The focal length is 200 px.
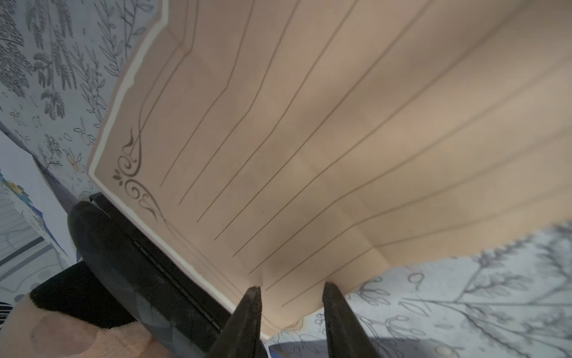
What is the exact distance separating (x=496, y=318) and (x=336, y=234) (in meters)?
0.063

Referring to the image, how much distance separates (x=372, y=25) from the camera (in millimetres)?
53

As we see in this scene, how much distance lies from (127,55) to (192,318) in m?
0.131

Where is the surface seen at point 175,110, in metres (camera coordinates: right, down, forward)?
(-0.052, -0.030, 0.092)

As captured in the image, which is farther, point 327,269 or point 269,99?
point 327,269

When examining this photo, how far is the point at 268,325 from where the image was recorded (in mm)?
120

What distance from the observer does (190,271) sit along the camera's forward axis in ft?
0.404

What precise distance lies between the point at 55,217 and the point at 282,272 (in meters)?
0.277

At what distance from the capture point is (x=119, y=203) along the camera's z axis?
0.124 m

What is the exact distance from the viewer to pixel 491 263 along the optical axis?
67mm

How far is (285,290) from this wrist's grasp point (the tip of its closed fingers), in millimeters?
13

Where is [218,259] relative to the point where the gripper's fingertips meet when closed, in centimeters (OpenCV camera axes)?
(-4.1, -0.8, 2.0)

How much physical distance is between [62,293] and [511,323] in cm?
24.4

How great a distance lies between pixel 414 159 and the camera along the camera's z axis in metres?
0.062

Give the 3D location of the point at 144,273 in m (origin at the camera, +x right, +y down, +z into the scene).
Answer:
(-0.083, 0.050, 0.115)

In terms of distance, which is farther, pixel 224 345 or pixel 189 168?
pixel 189 168

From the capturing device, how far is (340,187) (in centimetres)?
7.6

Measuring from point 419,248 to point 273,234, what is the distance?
6.0 centimetres

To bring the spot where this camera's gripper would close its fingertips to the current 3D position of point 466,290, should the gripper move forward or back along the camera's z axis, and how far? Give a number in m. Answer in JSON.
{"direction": "back", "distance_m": 0.021}

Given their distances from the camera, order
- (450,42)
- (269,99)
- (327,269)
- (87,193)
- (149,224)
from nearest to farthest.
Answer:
(450,42)
(269,99)
(327,269)
(149,224)
(87,193)

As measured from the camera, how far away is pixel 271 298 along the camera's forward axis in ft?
0.368

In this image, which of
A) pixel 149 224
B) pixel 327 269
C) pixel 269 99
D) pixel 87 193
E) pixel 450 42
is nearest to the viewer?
pixel 450 42

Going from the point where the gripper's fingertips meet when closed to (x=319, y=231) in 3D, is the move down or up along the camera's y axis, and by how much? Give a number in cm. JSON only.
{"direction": "up", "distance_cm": 3.0}

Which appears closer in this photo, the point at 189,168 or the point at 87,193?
the point at 189,168

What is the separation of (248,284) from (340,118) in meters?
0.097

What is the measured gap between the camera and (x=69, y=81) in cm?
11.6

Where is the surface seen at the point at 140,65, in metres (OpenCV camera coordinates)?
(-0.067, -0.048, 0.090)
